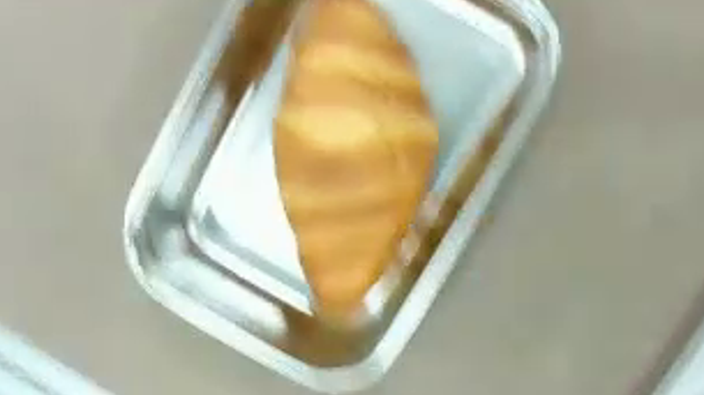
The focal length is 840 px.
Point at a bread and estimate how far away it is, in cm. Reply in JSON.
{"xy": [356, 137], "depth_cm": 33.3}
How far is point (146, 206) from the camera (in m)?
0.34
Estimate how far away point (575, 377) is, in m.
0.40
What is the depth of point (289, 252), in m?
0.39
